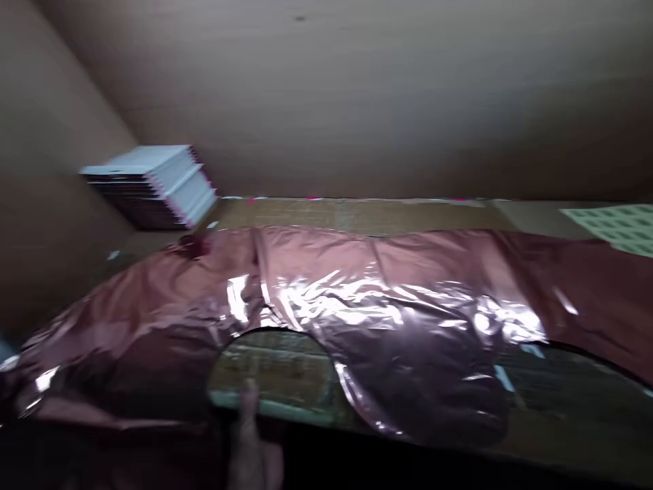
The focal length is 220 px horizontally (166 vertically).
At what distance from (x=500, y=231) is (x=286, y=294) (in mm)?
474

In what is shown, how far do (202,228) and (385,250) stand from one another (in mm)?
435

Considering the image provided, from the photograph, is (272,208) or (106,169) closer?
(106,169)

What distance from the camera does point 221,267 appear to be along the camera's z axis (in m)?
0.40

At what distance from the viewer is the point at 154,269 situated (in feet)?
1.27

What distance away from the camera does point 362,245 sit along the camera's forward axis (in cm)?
46.3

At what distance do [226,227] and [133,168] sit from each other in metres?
0.23

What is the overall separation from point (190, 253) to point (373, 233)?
0.40 m

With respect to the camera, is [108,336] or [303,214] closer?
[108,336]

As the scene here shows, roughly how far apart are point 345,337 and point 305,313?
0.229ft

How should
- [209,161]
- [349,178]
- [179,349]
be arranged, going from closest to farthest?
[179,349], [209,161], [349,178]

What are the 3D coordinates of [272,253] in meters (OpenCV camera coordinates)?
(-0.111, 0.023, 0.430)

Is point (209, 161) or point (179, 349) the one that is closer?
point (179, 349)

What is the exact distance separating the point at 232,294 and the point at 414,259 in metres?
0.34

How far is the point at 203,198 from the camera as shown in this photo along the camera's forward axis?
0.54 m

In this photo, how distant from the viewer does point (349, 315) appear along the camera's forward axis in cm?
33.9

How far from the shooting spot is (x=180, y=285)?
14.14 inches

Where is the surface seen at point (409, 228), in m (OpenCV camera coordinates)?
(0.177, -0.048, 0.512)

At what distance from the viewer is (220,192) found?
58.7cm

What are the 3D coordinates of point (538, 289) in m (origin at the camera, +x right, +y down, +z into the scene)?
(0.331, 0.093, 0.403)

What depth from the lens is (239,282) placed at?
1.210ft

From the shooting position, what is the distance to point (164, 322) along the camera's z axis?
30.6 cm

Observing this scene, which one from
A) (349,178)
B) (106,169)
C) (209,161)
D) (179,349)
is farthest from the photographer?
(349,178)
